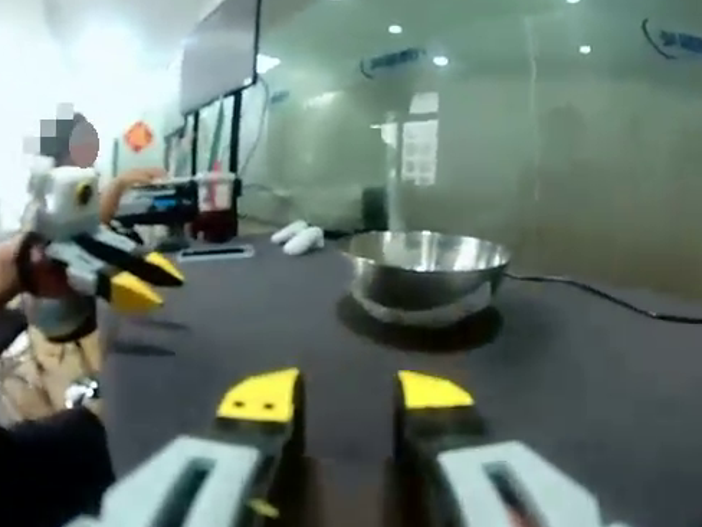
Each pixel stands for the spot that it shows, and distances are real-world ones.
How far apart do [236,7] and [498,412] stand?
106.0cm

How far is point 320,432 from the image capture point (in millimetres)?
180

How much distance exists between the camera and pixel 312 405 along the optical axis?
20.7 cm

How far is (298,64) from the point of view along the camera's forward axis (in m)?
1.02

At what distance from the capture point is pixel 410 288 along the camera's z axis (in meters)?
0.26

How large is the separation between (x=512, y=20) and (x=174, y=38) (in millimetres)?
3358

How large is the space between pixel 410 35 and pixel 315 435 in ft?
2.97

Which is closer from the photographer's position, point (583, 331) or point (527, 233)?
point (583, 331)

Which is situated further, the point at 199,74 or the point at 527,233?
the point at 199,74

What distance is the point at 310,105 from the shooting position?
3.343 feet

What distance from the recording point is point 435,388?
9.5 centimetres

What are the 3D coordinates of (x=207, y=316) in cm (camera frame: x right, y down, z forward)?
(-17.2, 6.6, 33.3)

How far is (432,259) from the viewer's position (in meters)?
0.41

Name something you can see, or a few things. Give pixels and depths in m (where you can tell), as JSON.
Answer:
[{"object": "bowl", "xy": [429, 272], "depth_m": 0.245}, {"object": "cable", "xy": [623, 297]}, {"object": "dark cup", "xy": [216, 210], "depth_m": 0.717}]

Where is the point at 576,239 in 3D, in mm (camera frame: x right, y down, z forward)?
(460, -36, 492)

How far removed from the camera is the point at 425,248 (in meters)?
0.41

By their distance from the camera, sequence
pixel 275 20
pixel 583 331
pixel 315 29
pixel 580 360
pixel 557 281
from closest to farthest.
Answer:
pixel 580 360, pixel 583 331, pixel 557 281, pixel 315 29, pixel 275 20

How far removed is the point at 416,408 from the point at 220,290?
1.305 feet
